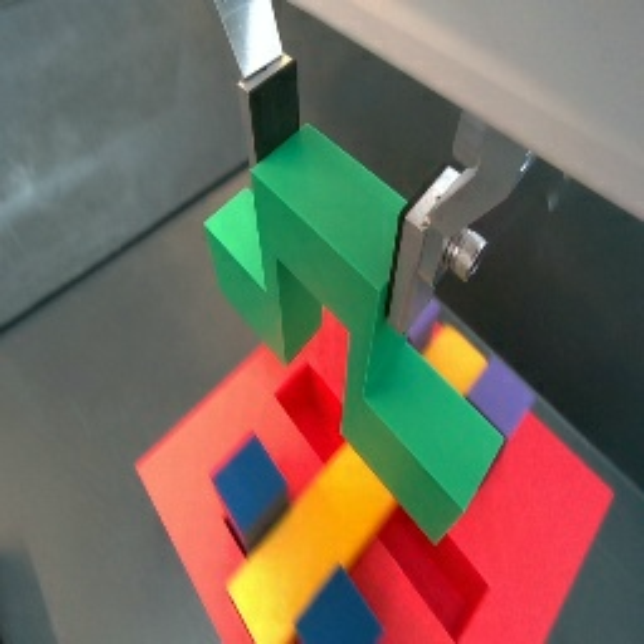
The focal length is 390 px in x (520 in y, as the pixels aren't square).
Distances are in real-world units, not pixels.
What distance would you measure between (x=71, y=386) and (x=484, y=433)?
35.4 centimetres

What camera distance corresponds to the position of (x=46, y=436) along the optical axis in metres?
0.34

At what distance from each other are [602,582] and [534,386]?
12.1 centimetres

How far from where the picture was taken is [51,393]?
35.5 centimetres

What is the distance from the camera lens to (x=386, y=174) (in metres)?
0.41

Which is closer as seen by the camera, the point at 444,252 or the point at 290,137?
the point at 444,252

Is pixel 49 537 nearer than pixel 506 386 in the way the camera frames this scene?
No

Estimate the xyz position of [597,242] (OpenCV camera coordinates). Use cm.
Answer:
(20.3, -4.3, 27.9)

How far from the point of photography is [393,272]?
0.12 m

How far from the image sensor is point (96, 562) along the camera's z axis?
291 millimetres

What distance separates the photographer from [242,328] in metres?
0.39

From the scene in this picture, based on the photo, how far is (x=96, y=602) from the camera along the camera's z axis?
0.28m

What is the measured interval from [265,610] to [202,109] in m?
0.42

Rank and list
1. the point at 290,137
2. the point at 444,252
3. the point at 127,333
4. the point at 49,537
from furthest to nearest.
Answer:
the point at 127,333 → the point at 49,537 → the point at 290,137 → the point at 444,252

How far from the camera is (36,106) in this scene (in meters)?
0.40

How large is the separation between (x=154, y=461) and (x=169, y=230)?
242 mm

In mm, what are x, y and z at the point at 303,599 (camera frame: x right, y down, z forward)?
(-6, 111, 207)

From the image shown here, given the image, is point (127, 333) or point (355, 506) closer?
point (355, 506)

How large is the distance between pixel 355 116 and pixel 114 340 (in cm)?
29.8

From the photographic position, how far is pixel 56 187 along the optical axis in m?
0.41

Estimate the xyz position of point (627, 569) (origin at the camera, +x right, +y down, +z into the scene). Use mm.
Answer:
(232, 138, 289)

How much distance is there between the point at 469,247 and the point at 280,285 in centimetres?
9.3

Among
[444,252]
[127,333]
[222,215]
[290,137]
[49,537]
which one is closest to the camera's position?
[444,252]
